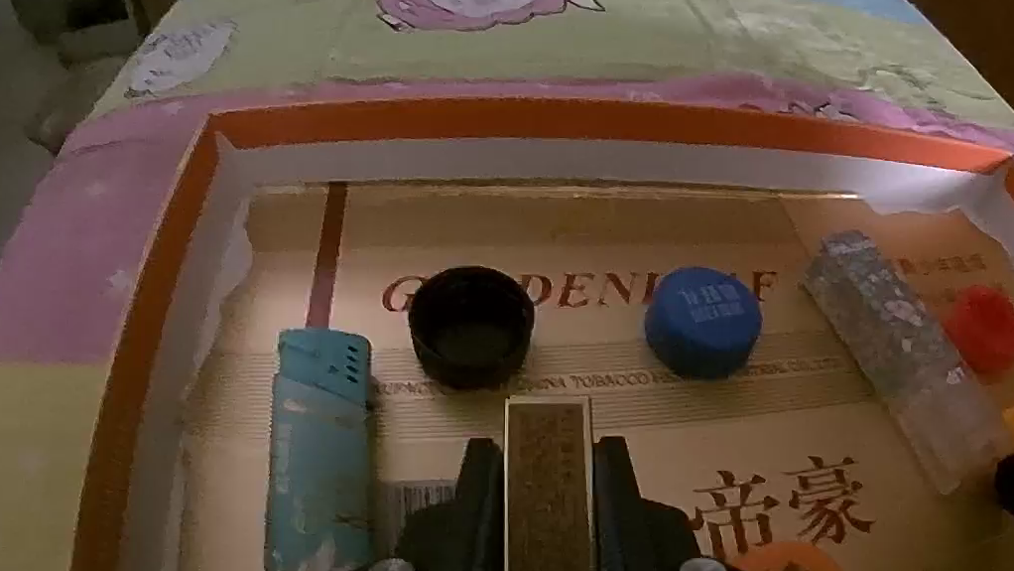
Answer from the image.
Query: In terms of width, is the blue cap at 704,321 smaller than 1.5 cm?
A: No
B: Yes
Result: A: No
Query: Up or down: where is the black cap at 471,326 in the image relative to the pastel sheep-print cloth at 479,3?
A: down
B: up
Result: A: down
Query: With the teal lighter at 317,460 as the fixed target, is the pastel sheep-print cloth at 479,3 moved down or up in the image?
A: up
B: down
Result: B: down
Query: Judging by the image, which way, down or up, should the teal lighter at 317,460 go to reach the orange-rimmed box at 142,321?
A: down
B: up
Result: B: up
Query: in the photo, does the pastel sheep-print cloth at 479,3 have to go down or up to get to the blue cap at 704,321?
A: up
B: down
Result: B: down
Query: Toward which side of the frame must the blue cap at 704,321 be moved to get to the teal lighter at 317,460? Choose left or right.
A: right
B: left
Result: B: left
Query: Toward which side of the frame must the black cap at 471,326 be moved to get to the blue cap at 704,321? Choose left or right.
A: left
B: right
Result: B: right
Query: Is the pastel sheep-print cloth at 479,3 at a smaller or larger distance from the camera than the teal lighter at 317,460? Choose closer or farther.
A: closer
B: farther
Result: B: farther
